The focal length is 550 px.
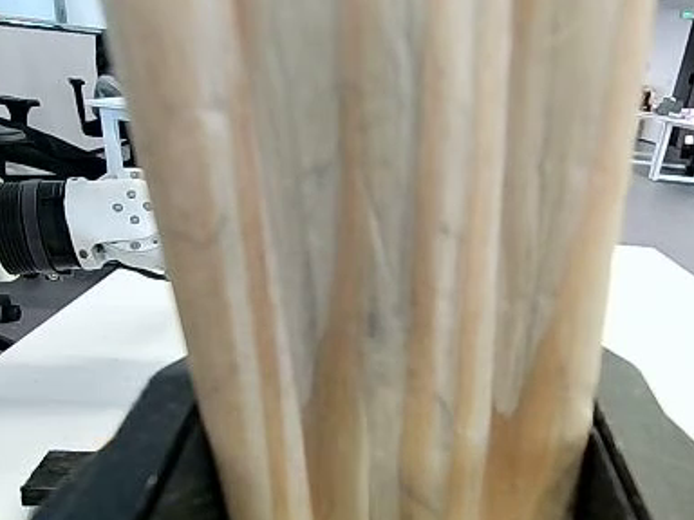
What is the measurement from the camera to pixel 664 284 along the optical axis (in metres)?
0.689

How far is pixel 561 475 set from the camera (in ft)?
0.190

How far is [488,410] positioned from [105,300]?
539 mm

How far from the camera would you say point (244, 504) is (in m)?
0.061

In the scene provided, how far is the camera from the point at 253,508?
6.1cm

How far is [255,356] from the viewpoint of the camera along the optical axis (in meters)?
0.057

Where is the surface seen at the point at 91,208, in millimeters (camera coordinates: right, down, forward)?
(-158, -31, 359)

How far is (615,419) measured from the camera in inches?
2.29

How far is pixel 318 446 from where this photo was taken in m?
0.059

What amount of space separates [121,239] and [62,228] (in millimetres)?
36

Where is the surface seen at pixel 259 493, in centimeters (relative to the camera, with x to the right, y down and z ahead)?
(-1.0, 2.6, 6.0)

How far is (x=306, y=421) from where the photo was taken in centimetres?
5.9

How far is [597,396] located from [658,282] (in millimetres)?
741

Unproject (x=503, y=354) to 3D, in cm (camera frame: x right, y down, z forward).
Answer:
(1.7, 1.0, 5.6)

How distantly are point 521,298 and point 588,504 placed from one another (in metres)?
0.025

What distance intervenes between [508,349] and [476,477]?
16 mm

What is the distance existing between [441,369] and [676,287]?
746mm

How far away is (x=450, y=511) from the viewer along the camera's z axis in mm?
59

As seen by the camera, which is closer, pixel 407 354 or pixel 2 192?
pixel 407 354

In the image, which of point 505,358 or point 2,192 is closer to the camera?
point 505,358

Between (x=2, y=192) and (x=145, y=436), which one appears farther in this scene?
(x=2, y=192)
